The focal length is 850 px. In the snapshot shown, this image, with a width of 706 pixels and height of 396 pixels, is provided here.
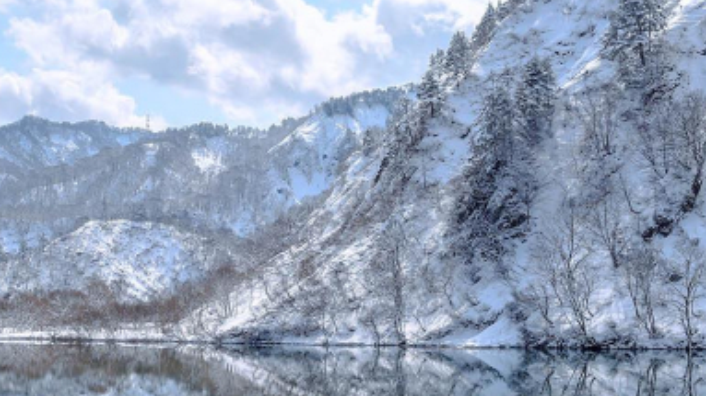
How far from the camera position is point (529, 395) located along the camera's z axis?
5467 cm

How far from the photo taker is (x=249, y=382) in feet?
242

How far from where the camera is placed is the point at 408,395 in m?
56.9

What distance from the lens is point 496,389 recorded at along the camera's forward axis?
5894 centimetres
